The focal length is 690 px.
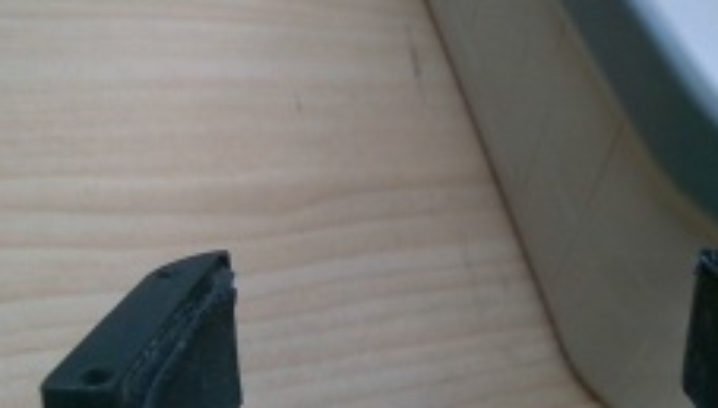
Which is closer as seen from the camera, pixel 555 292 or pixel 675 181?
pixel 675 181

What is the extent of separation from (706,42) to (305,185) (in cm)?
18.2

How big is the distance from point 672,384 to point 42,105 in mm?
194

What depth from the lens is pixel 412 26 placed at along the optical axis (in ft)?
0.867

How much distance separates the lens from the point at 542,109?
0.554 ft

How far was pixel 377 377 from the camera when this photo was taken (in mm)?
166

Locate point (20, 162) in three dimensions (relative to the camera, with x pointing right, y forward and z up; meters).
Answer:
(-0.096, 0.202, 0.011)

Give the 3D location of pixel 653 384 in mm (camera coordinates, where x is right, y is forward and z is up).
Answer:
(66, 147, -40)

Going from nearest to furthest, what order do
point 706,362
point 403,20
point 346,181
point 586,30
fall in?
point 706,362 → point 586,30 → point 346,181 → point 403,20

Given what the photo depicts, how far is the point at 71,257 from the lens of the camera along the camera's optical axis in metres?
0.182

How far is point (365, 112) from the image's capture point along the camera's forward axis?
0.229m

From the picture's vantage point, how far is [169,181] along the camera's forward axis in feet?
0.663

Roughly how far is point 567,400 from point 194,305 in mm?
113

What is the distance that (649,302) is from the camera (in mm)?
130

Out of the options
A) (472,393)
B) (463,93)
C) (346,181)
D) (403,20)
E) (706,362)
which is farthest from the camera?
(403,20)

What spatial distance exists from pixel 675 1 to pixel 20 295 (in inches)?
10.74

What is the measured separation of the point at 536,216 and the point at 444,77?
0.270 feet

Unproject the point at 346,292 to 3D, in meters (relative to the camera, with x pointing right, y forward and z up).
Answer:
(-0.003, 0.182, -0.024)

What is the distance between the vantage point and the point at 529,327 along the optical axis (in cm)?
17.9

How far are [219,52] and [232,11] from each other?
0.98 inches

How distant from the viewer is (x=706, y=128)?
10.2cm

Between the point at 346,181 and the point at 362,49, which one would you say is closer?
the point at 346,181

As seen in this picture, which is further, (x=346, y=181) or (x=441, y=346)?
(x=346, y=181)
